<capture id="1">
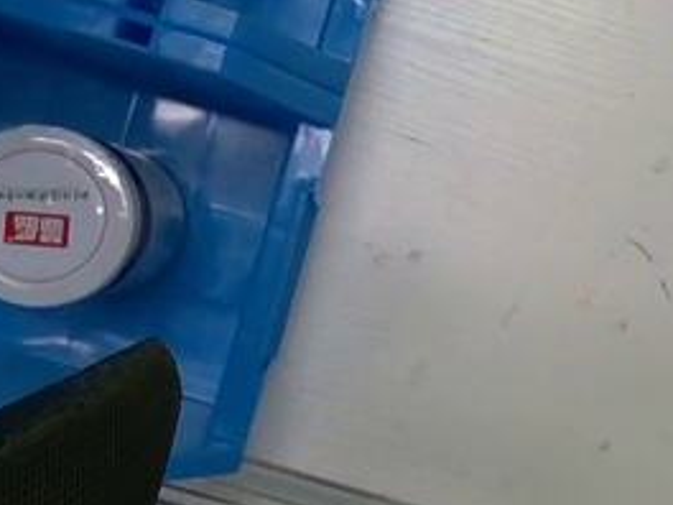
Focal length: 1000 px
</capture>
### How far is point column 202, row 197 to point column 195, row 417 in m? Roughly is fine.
0.09 m

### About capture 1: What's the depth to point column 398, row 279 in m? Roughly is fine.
0.45 m

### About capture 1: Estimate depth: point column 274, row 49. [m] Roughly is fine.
0.35 m

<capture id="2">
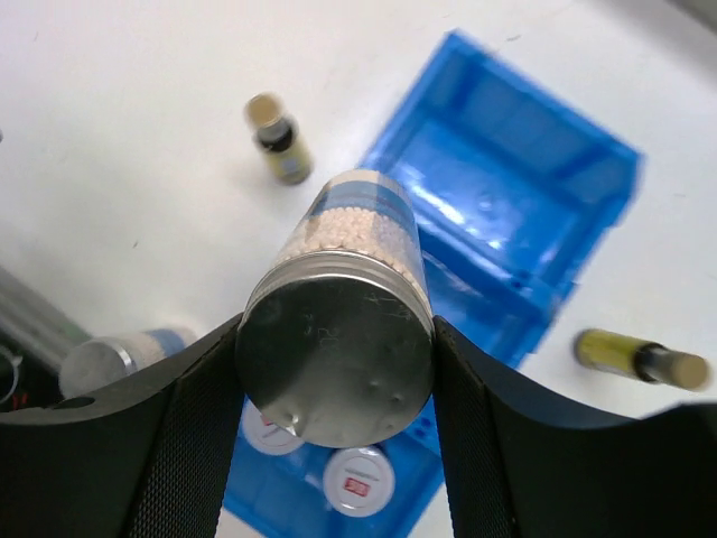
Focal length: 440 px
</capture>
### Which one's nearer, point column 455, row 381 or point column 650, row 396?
point column 455, row 381

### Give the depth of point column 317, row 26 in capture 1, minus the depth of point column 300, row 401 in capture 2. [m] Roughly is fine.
0.32 m

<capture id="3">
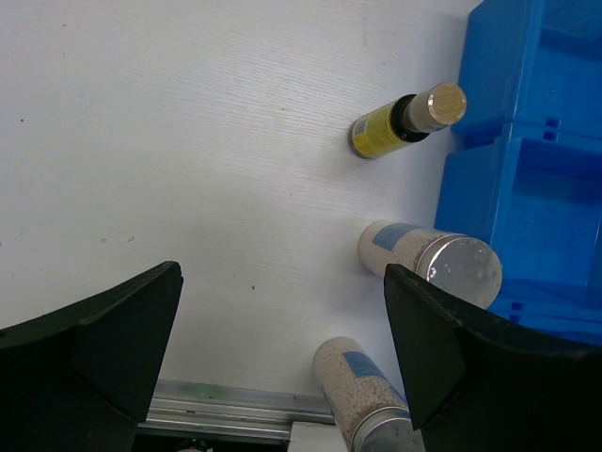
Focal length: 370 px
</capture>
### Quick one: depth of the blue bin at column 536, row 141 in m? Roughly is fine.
0.30 m

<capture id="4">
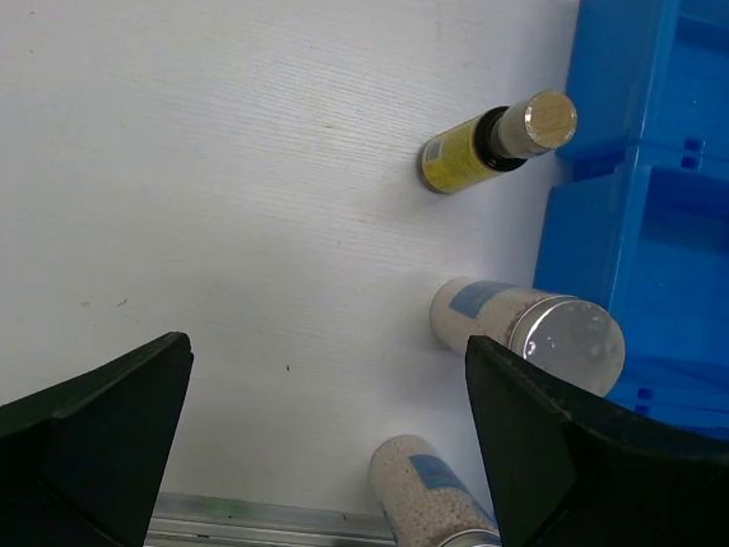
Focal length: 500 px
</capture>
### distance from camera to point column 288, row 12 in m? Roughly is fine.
0.36 m

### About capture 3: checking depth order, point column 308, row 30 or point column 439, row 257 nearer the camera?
point column 439, row 257

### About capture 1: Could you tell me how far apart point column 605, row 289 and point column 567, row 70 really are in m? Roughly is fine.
0.10 m

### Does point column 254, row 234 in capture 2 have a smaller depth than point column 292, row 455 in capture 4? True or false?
false

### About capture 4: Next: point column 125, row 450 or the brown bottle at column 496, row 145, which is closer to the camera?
point column 125, row 450

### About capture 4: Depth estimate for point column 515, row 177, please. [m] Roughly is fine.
0.40 m

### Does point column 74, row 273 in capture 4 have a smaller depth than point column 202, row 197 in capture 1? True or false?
true

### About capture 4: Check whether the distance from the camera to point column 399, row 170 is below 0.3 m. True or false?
false

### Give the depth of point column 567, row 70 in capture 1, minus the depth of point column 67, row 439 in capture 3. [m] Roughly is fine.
0.36 m

